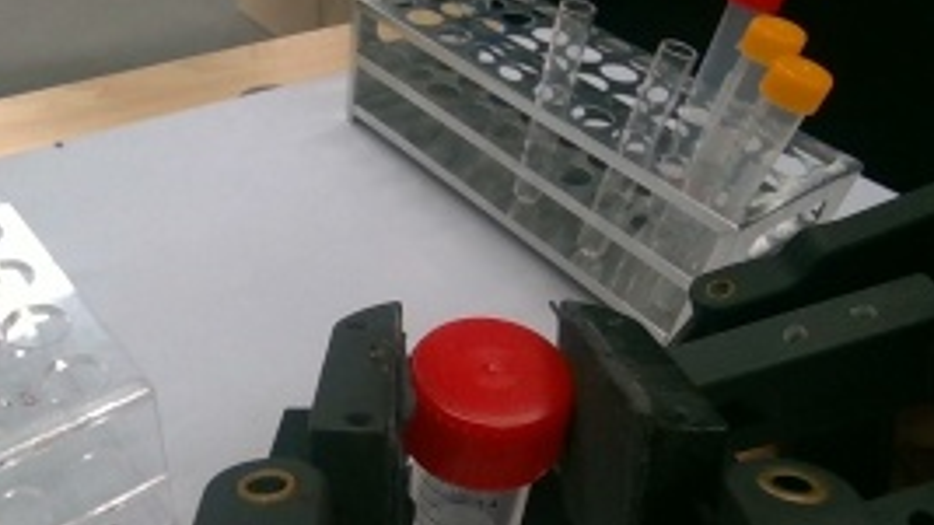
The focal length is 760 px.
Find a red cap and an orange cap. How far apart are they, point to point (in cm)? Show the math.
Red cap: pixel (491, 379), depth ≈ 9.9 cm
Orange cap: pixel (795, 85), depth ≈ 25.4 cm
Gap across the image ≈ 15.3 cm
Depth gap = 25.4 - 9.9 = 15.5 cm
Straight-line distance = √(gap across the image² + depth gap²) = √(15.3² + 15.5²) = 21.8 cm
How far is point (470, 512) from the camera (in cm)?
10.4
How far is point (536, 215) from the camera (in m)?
0.37
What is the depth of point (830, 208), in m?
0.33
